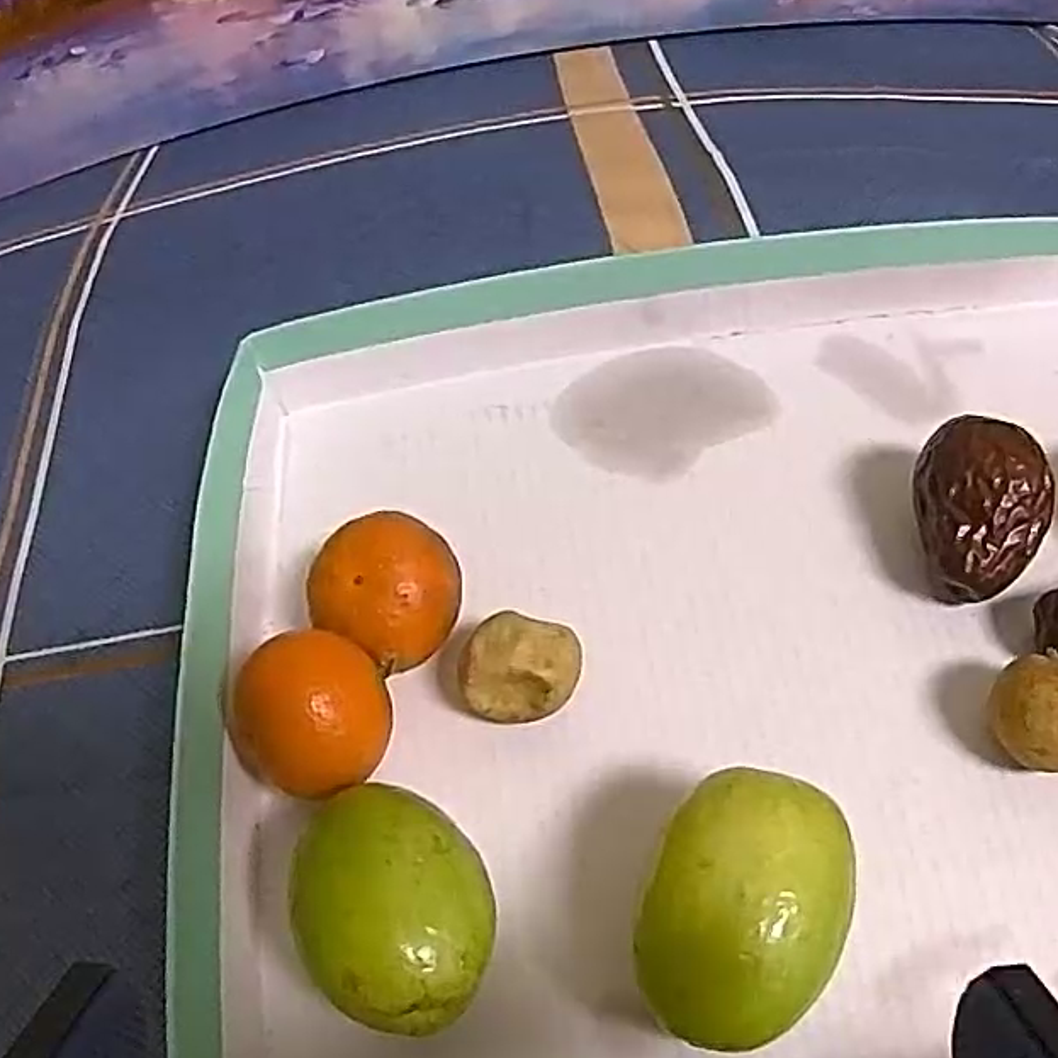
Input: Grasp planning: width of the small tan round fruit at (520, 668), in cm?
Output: Roughly 2.7 cm.
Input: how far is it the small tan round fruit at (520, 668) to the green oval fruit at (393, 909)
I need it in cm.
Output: Roughly 6.1 cm.
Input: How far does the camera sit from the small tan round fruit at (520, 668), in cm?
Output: Roughly 21.9 cm.
